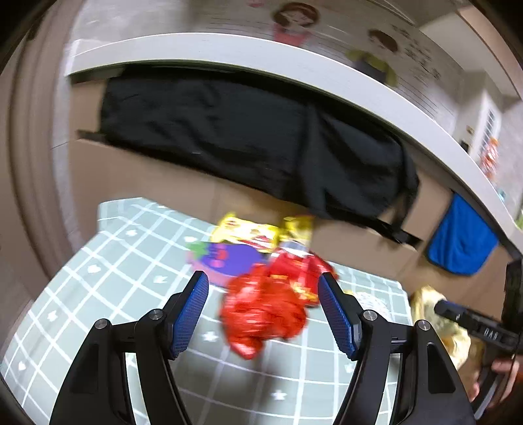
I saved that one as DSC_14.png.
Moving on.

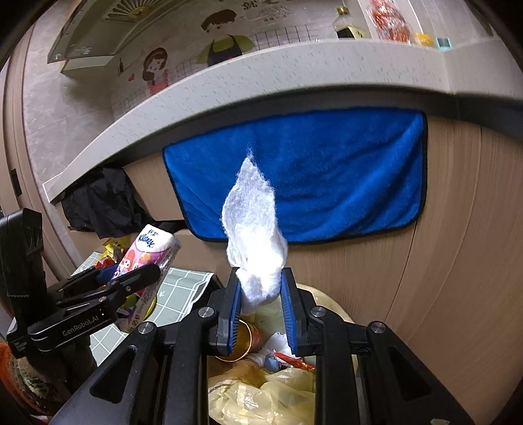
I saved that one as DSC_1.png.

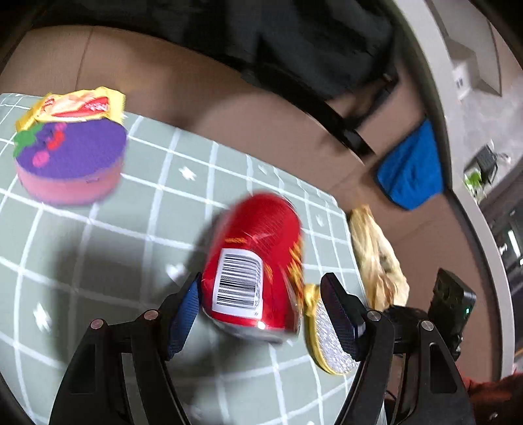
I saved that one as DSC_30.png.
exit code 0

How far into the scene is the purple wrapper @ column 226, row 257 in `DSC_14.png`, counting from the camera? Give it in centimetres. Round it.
27cm
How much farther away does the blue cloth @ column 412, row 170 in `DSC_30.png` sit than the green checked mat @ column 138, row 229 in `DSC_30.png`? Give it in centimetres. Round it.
21cm
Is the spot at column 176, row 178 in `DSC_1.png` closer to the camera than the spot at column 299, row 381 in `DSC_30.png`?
nope
